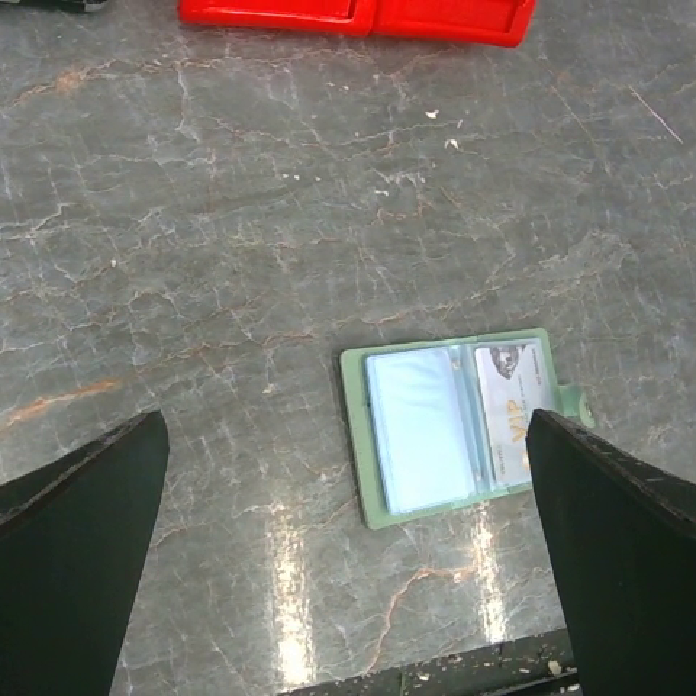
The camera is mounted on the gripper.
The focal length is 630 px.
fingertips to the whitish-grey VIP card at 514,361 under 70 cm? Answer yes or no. yes
